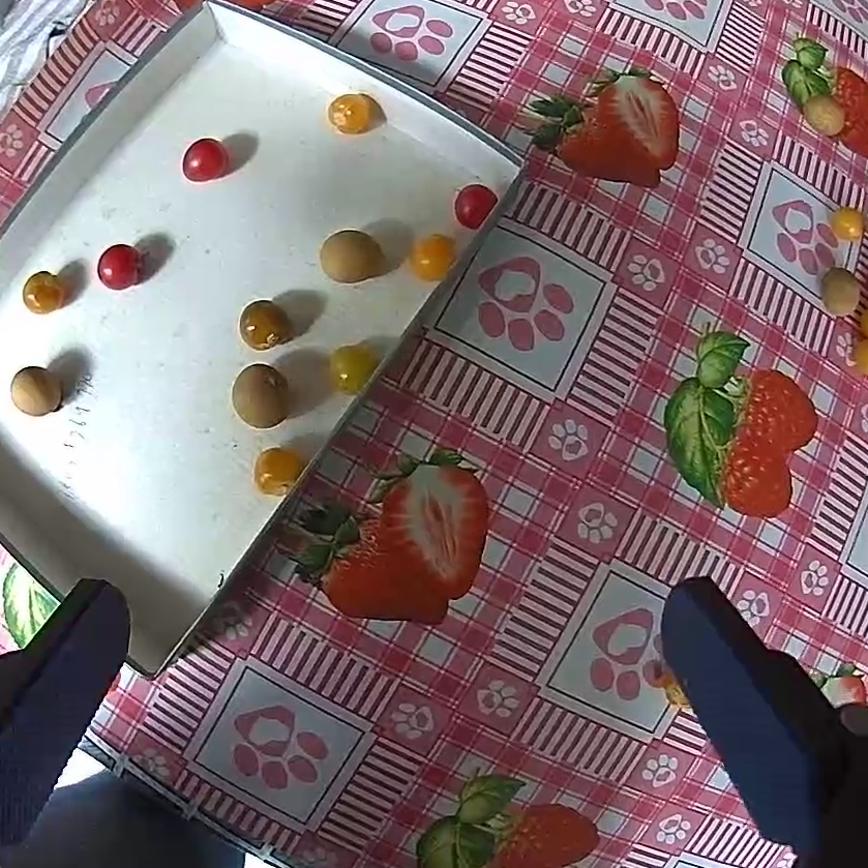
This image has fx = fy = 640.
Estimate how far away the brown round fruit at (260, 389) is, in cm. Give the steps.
True span: about 2.8 cm
Edge pixels: (260, 364), (260, 428)
Span in the image = 428 - 364 = 64 px
Distance = focal length * true span / span in the image = 640 * 2.8 / 64 = 28.0 cm
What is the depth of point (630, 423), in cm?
28.8
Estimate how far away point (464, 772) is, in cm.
26.8
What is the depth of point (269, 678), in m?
0.28
